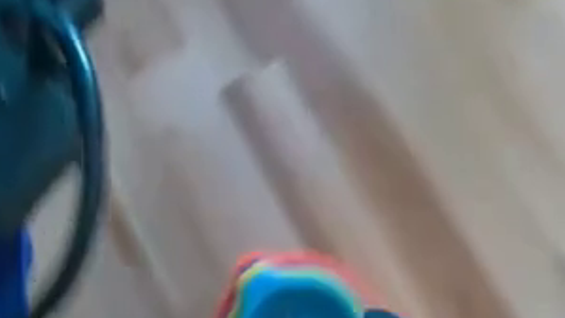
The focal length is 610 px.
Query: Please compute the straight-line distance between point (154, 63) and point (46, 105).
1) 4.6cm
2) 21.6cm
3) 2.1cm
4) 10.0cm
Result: 2
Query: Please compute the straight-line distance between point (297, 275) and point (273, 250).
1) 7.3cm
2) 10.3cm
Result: 1
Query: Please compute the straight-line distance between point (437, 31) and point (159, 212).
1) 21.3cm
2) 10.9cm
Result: 1
